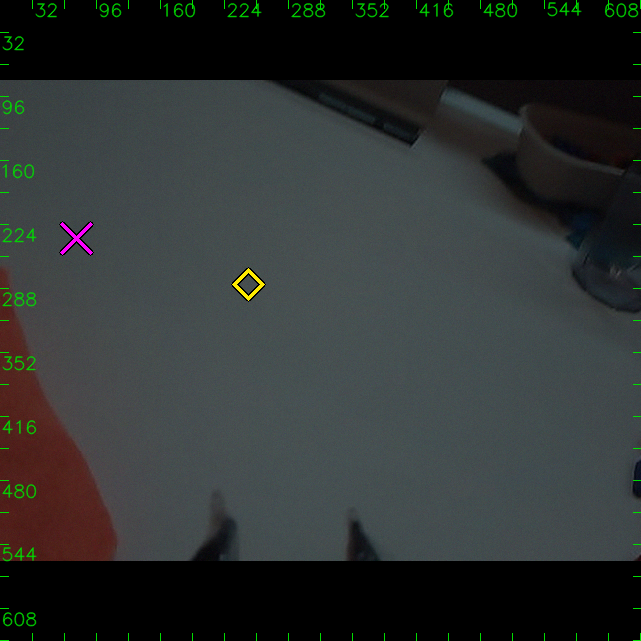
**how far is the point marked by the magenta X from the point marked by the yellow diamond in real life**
84 mm

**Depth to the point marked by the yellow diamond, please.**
319 mm

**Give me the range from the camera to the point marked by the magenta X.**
308 mm

